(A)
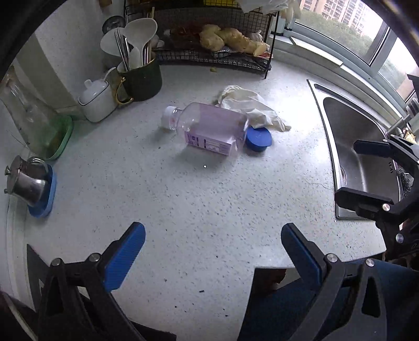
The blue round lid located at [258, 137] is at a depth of 10.8 in.
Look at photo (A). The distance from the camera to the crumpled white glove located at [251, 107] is 11.1 in.
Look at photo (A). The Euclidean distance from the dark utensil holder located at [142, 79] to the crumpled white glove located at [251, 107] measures 9.3 in.
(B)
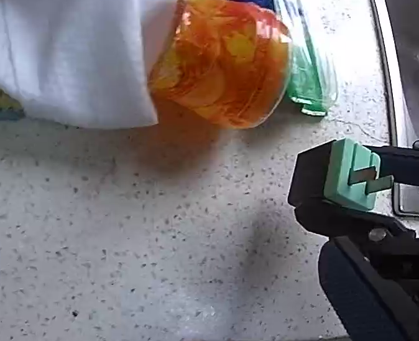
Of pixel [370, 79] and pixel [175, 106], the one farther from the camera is pixel [370, 79].
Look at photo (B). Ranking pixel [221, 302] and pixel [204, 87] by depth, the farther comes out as pixel [221, 302].
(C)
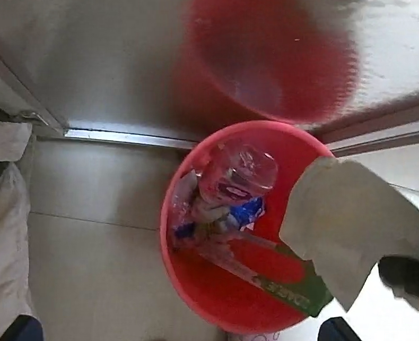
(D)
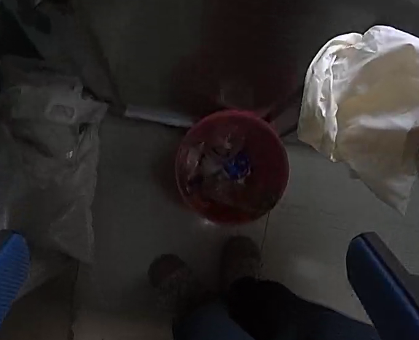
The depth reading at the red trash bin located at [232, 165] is 31.8 in.
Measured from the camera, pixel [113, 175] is 33.2 in away.
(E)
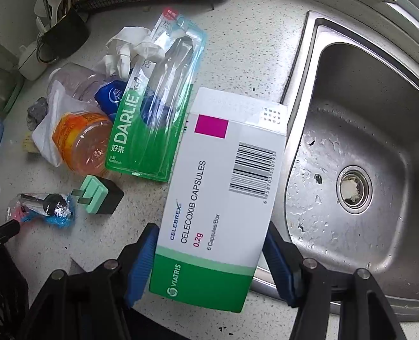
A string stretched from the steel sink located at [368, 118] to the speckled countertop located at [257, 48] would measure 12.7 in.
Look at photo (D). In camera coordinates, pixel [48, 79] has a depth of 21.9 in.
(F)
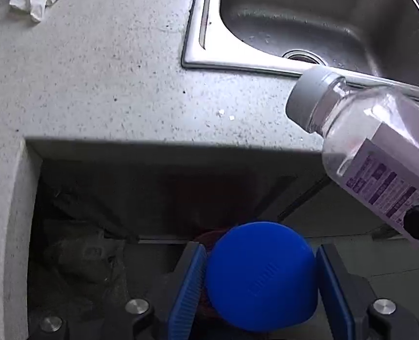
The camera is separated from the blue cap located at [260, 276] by 4.1 in.
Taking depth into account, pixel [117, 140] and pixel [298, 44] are 18.7 in apart.
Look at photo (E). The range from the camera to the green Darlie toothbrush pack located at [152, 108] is 6.9 in.
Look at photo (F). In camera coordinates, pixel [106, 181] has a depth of 15.2 in.
